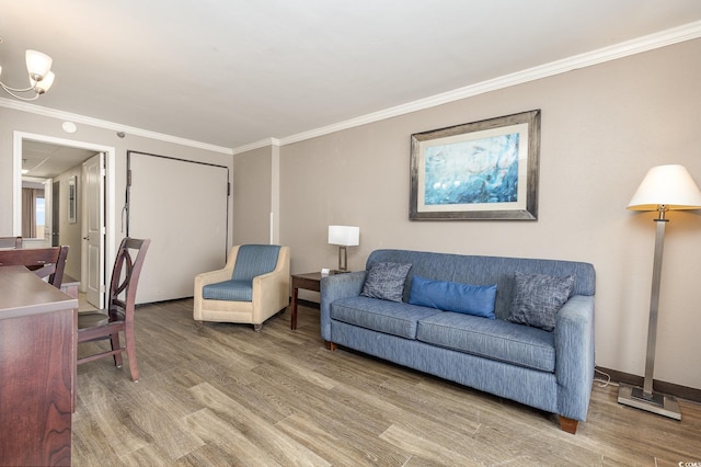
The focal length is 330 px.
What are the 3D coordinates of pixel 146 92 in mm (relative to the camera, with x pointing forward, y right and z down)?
(3184, -1954, -1346)

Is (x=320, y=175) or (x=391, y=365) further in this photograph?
(x=320, y=175)

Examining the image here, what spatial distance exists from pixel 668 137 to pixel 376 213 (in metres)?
2.42

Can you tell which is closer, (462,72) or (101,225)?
(462,72)

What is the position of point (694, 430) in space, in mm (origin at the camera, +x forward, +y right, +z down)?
(1830, 1894, 1081)

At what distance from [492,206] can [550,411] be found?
162cm

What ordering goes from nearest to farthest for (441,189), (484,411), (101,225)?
(484,411), (441,189), (101,225)

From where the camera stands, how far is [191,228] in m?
4.93

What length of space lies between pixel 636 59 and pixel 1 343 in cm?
355

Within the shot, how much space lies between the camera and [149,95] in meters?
3.26

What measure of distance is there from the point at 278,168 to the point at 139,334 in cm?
271

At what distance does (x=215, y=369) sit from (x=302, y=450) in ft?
3.92

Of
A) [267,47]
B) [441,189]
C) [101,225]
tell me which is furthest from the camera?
[101,225]

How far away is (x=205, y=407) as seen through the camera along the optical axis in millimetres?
2023

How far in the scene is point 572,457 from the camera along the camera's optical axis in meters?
1.62

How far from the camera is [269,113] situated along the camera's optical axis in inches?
148

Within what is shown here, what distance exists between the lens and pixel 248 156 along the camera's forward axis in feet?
16.9

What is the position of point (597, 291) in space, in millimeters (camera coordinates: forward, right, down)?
(2447, 1816, 423)

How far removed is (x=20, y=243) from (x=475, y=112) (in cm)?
382

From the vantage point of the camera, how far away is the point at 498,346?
204 centimetres

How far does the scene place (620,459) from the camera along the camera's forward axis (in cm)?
160

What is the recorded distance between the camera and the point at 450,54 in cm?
248
